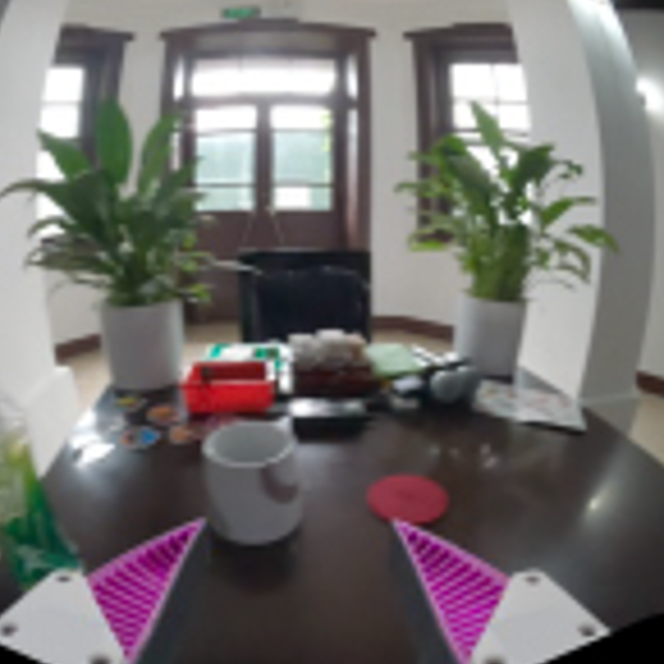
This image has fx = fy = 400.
Which of the dark round table at (286, 615) and the spot at pixel (212, 487) is at the front, depth-wise? Answer in a sentence.
Between the dark round table at (286, 615) and the spot at pixel (212, 487), the one closer to the camera is the dark round table at (286, 615).

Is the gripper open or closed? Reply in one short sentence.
The gripper is open.

Give me the depth of the white mug at (254, 483). Answer in a sentence.
From where the picture was taken, the white mug at (254, 483) is about 31.8 centimeters away.

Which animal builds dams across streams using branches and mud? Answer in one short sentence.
Beavers build dams from branches and mud.

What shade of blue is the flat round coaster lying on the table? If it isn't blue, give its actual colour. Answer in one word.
Red

If I'm looking through this camera, how far away is the spot at pixel (244, 492)? Answer in a sentence.
The spot at pixel (244, 492) has a depth from the camera of 32.0 centimeters.

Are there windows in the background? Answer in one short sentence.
Yes, there are windows in the background.

